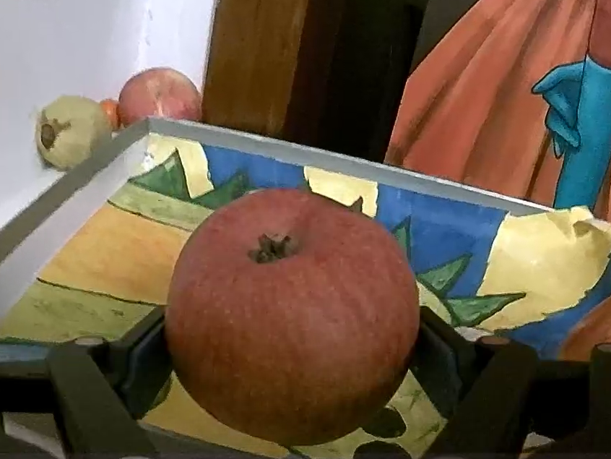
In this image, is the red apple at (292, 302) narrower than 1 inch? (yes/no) No
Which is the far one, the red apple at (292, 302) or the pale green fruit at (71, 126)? pale green fruit
